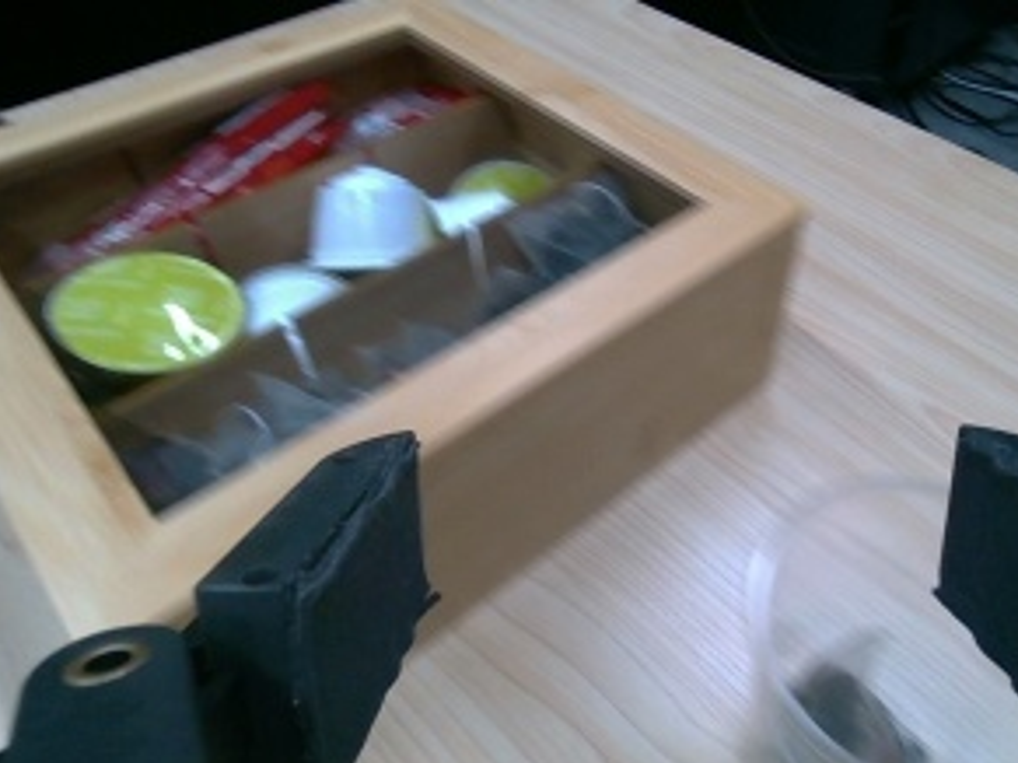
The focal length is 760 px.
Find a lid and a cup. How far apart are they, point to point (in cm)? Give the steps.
Lid: at (145, 309), depth ≈ 23.9 cm
Cup: at (372, 225), depth ≈ 27.0 cm
Difference in the image plane ≈ 7.1 cm
Depth difference = 27.0 − 23.9 = 3.1 cm
Distance = √(difference in the image plane² + depth difference²) = √(7.1² + 3.1²) = 7.7 cm
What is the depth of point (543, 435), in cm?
21.9
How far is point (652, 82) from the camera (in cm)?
47.5
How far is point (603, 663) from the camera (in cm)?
23.9
